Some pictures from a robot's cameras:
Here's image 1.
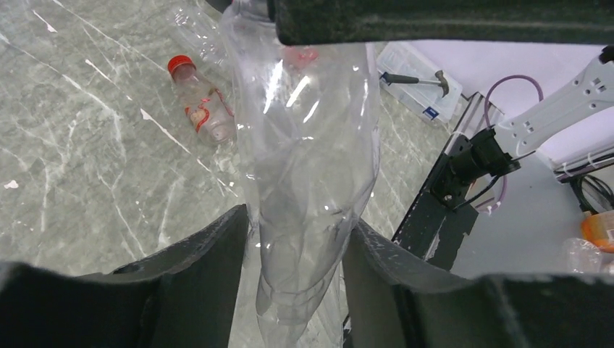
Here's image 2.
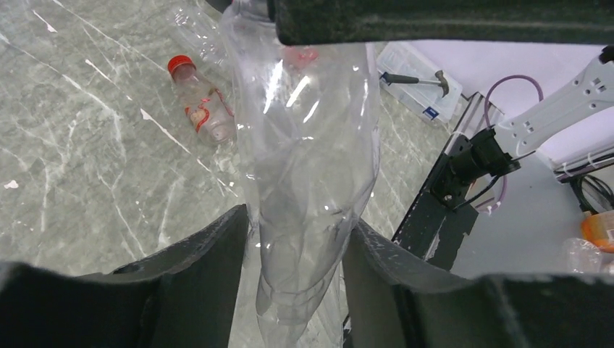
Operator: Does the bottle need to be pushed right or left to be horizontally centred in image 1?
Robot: right
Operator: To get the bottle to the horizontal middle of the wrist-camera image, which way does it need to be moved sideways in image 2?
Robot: right
